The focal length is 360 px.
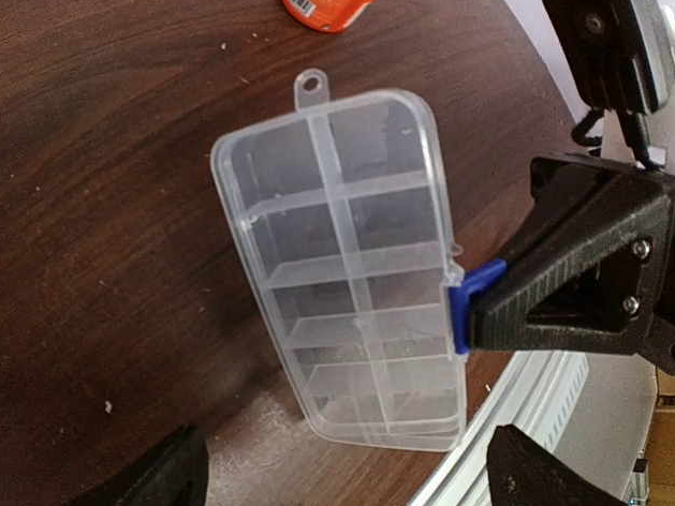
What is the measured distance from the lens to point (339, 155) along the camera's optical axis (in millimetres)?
87

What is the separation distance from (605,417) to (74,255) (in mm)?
547

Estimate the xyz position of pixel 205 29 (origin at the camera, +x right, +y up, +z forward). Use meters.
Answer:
(-0.072, 0.122, 0.163)

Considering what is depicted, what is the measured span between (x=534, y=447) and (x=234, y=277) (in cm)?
13.0

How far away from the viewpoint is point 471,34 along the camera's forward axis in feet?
1.005

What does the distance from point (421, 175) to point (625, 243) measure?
2.70 inches

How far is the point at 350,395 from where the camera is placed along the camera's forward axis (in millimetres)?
118

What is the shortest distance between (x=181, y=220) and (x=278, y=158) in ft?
0.237

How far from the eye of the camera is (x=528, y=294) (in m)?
0.090

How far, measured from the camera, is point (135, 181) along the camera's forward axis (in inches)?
5.38

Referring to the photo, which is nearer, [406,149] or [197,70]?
[406,149]

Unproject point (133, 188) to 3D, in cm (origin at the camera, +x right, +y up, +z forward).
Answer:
(-8.7, 2.8, 13.6)

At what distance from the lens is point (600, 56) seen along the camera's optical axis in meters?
0.085

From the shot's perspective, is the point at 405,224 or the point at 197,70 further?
the point at 197,70

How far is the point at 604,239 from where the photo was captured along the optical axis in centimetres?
8.5

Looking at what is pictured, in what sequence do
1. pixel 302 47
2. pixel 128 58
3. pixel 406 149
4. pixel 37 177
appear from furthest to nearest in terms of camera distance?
pixel 302 47 → pixel 128 58 → pixel 37 177 → pixel 406 149

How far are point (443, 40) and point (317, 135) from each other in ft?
0.872

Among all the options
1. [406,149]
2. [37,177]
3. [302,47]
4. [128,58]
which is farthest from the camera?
[302,47]

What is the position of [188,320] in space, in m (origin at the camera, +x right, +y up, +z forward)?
(-0.062, -0.027, 0.140)

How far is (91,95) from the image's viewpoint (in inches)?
5.08

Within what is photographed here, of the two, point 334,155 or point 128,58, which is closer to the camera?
point 334,155

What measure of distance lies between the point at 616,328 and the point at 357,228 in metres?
0.097

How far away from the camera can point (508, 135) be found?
0.973 feet
